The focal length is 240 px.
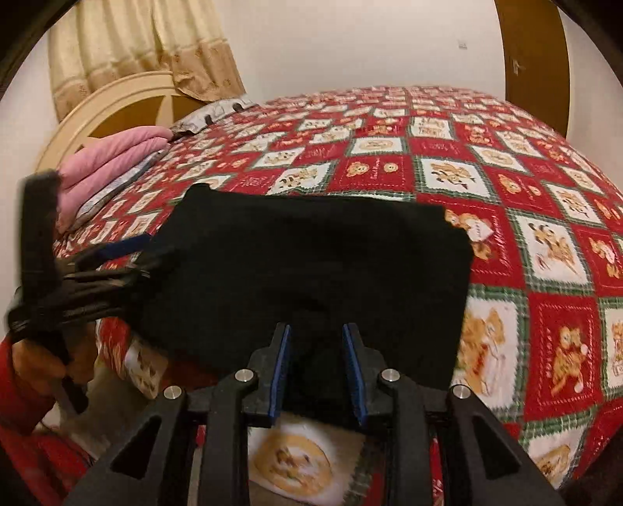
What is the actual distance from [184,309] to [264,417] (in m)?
0.126

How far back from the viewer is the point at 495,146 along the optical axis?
0.935ft

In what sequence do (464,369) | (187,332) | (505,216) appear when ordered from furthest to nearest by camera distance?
(505,216) > (187,332) > (464,369)

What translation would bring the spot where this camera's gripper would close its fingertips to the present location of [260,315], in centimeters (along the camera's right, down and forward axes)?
(-3.5, -0.7, 1.9)

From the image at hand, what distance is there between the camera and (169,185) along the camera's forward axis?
0.422 m

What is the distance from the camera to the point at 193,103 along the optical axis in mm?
1189

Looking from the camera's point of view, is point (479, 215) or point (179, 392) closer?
point (179, 392)

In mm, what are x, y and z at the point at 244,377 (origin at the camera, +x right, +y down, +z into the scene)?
(-23, 37, 73)

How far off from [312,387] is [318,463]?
0.052m

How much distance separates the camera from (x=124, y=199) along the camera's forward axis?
1.650 ft

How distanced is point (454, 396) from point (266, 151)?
1.539 ft

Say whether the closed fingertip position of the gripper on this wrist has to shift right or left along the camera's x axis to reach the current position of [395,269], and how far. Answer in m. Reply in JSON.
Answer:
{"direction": "right", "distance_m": 0.051}

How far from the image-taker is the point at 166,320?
156 millimetres

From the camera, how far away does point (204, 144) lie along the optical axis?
65.1 cm

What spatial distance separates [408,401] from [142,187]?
0.706 meters

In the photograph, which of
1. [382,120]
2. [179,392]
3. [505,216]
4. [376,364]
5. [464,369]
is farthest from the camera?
[382,120]

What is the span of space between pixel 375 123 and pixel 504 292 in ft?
1.415

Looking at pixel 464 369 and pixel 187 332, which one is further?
pixel 187 332

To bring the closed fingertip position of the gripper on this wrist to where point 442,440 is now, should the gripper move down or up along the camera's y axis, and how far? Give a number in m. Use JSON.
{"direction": "down", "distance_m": 0.021}

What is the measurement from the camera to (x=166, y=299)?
0.533ft

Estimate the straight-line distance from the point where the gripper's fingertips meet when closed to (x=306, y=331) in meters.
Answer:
0.010

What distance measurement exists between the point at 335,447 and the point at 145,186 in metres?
0.676

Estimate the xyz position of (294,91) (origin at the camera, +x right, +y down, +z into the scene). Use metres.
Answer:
(-0.193, -1.712, 1.852)

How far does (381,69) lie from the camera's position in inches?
59.90

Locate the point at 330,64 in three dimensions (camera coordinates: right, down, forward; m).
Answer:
(0.148, -1.856, 1.585)

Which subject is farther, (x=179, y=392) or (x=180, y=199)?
(x=180, y=199)

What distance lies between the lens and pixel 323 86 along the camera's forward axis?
69.90 inches
